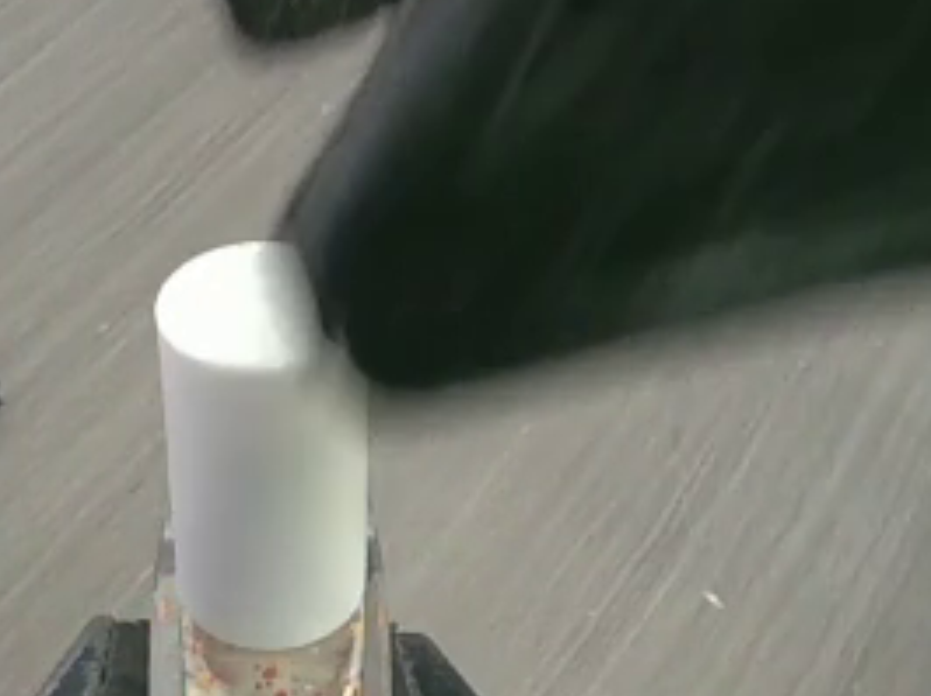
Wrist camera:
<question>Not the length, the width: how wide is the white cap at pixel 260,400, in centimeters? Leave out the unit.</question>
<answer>1.5</answer>
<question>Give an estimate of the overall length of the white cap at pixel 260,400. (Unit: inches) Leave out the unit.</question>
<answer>1.2</answer>
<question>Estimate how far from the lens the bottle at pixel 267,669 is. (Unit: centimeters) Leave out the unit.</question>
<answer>11.0</answer>
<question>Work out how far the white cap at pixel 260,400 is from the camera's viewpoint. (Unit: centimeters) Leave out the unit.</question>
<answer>9.5</answer>
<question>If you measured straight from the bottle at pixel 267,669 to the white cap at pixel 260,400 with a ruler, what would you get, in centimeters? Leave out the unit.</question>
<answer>2.5</answer>
